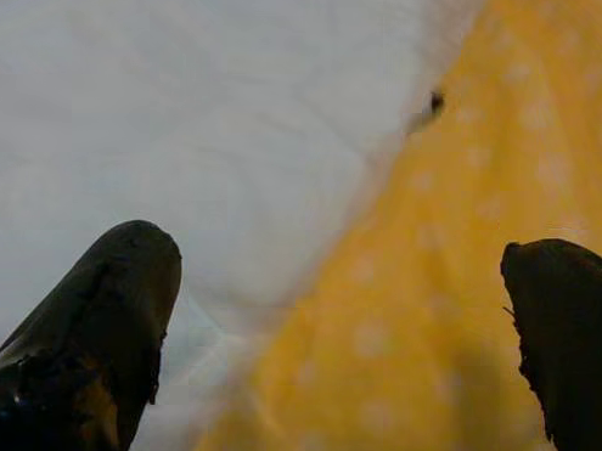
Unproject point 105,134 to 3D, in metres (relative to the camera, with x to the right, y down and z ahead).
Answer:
(-0.094, -0.044, 0.234)

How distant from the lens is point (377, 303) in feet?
0.603

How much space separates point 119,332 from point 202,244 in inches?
5.69

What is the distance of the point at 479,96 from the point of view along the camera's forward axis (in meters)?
0.211

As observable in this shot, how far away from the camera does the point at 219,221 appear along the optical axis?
22.1 centimetres

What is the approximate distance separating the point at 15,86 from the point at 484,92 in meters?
0.226

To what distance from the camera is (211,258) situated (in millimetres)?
215

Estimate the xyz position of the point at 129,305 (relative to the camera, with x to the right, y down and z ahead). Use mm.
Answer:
(-27, 12, 76)

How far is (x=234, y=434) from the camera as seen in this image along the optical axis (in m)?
0.182

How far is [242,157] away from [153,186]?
0.145ft

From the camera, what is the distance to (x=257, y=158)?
238 mm

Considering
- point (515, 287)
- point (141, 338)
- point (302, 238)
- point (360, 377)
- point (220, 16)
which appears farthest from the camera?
point (220, 16)

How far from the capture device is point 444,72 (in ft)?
0.932

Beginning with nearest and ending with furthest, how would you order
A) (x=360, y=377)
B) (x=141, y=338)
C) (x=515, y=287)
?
(x=141, y=338) → (x=515, y=287) → (x=360, y=377)

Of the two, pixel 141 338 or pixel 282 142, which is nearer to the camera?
pixel 141 338

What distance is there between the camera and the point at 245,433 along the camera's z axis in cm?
18.0

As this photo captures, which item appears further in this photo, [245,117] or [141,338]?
[245,117]

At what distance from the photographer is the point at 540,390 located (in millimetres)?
90

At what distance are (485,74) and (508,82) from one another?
1.3 cm

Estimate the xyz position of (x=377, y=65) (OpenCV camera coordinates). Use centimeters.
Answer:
(4.5, -9.4, 28.1)

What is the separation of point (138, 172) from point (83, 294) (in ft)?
0.534

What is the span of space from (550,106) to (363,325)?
0.378 feet
